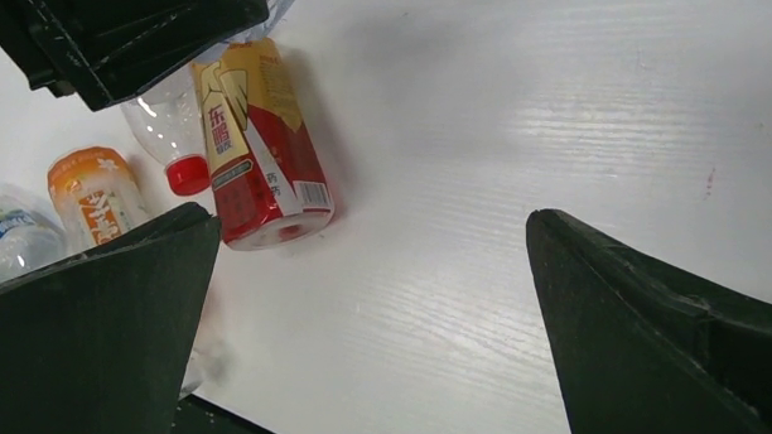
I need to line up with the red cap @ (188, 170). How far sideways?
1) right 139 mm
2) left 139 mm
2) left 139 mm
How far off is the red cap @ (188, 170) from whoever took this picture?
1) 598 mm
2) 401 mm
2) 401 mm
